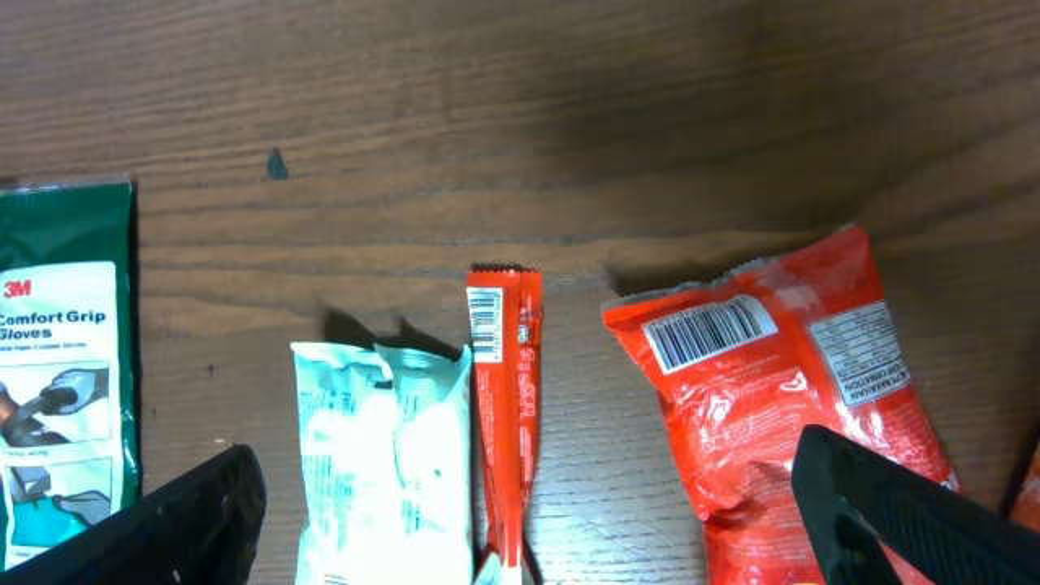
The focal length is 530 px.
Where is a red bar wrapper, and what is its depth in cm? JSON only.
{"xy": [764, 348], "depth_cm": 18.9}
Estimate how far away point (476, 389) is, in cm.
23.3
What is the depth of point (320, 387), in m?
0.223
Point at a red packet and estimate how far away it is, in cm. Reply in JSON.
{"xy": [504, 291], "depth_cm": 23.0}
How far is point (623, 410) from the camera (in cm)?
23.0
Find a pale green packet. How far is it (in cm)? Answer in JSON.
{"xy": [384, 395], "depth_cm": 21.8}
